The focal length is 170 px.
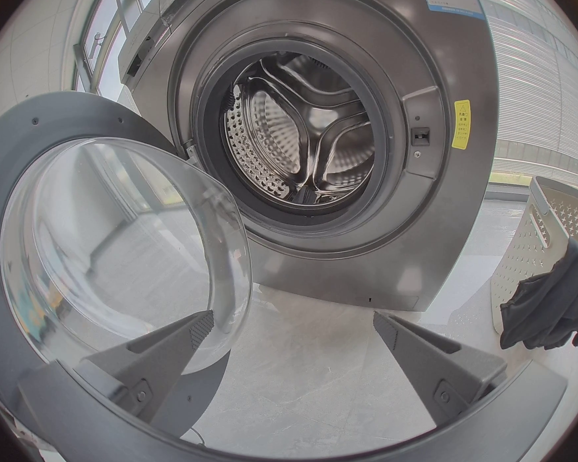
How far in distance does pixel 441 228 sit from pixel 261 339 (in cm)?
54.9

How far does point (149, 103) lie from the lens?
0.747 feet

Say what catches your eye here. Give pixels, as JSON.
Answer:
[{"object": "basket", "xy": [538, 238]}]

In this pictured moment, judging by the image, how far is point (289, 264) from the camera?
0.43 metres

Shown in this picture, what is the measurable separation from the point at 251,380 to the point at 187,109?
0.66 meters

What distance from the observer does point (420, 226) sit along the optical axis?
0.712ft

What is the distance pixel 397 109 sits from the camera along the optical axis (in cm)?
13.9

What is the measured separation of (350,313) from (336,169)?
43.8 centimetres

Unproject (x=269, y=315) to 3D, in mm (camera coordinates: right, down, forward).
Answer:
(-65, 287, 546)

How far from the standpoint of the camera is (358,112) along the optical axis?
14.34 inches

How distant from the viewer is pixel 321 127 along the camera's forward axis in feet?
1.40

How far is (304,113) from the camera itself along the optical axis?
41.2 cm

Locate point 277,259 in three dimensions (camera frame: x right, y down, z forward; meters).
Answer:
(-0.030, 0.072, 0.433)

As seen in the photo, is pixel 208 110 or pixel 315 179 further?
pixel 315 179

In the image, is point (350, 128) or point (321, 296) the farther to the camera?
point (321, 296)

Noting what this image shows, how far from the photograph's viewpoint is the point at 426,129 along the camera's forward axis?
0.14 metres

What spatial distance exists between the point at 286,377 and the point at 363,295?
0.31 meters

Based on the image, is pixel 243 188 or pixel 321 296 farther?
pixel 321 296
